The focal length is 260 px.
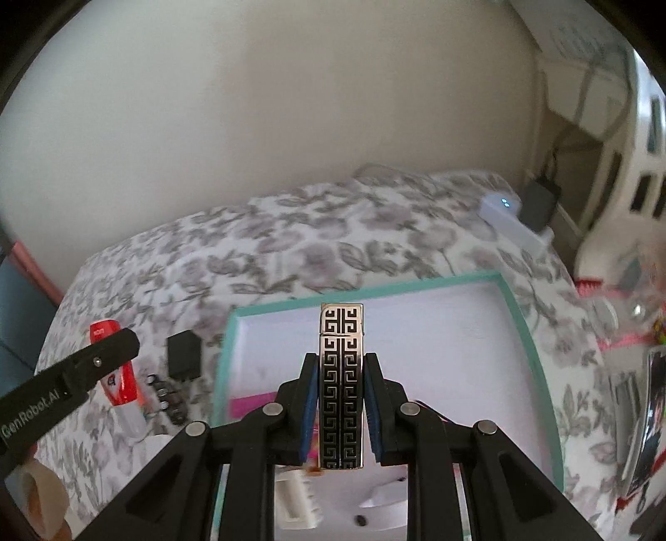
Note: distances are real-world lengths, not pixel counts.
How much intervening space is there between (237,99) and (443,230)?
1.404 feet

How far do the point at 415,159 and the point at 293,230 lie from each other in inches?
10.93

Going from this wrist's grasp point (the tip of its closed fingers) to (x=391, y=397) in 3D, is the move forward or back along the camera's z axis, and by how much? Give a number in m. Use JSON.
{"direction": "back", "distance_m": 0.043}

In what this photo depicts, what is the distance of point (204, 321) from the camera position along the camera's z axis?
11.97 inches

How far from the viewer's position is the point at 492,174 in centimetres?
38.8

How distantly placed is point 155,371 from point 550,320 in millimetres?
495

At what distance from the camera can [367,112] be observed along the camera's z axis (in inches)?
14.57

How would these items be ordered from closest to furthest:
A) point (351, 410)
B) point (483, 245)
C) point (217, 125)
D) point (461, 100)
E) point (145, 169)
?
1. point (351, 410)
2. point (483, 245)
3. point (461, 100)
4. point (217, 125)
5. point (145, 169)

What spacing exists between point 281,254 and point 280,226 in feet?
0.23

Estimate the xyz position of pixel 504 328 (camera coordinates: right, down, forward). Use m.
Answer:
(0.171, 0.036, 0.222)

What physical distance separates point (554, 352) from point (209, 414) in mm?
373

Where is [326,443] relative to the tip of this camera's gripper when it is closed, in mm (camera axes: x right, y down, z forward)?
(-6, 29, -30)

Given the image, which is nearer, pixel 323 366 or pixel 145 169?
pixel 323 366

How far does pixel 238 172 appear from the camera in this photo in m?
0.46

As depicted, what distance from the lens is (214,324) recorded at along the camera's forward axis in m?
0.30

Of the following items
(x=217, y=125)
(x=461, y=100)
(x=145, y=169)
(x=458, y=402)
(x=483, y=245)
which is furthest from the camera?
(x=145, y=169)

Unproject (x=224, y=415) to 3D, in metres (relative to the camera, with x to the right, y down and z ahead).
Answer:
(-0.108, 0.116, 0.207)

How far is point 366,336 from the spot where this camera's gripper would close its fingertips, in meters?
0.12

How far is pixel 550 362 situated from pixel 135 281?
67.8 cm

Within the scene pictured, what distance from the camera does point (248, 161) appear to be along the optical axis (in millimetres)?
443

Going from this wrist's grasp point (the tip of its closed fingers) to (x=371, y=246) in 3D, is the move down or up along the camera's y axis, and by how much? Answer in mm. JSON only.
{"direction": "up", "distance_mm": 96}

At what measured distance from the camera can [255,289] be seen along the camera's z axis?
321mm

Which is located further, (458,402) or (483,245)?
(483,245)

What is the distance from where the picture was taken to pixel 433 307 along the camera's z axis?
0.25m

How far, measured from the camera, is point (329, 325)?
0.12 metres

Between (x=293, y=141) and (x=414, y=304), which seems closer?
(x=414, y=304)

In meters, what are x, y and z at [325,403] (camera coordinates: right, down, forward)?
(-0.005, 0.048, 0.105)
